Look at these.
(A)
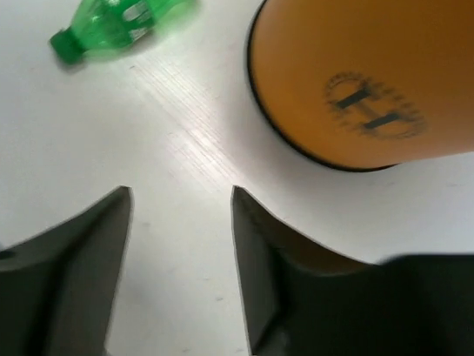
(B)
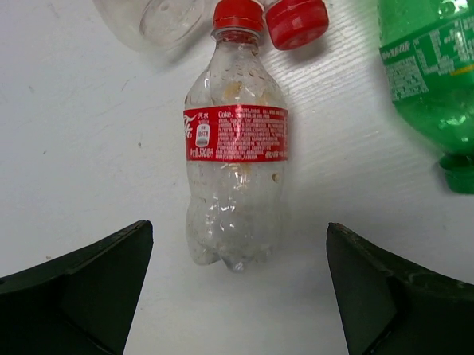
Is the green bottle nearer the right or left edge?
right
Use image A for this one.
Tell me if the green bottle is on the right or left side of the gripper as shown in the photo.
left
